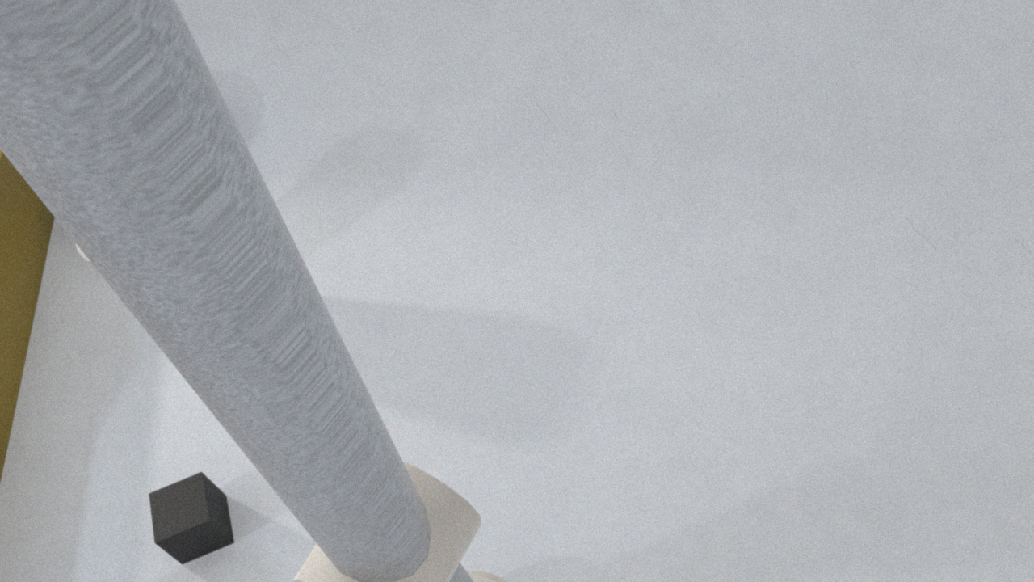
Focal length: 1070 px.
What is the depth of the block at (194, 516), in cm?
65.5
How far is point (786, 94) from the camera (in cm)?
79.1
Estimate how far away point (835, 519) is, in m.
0.60
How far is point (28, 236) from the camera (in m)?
0.85
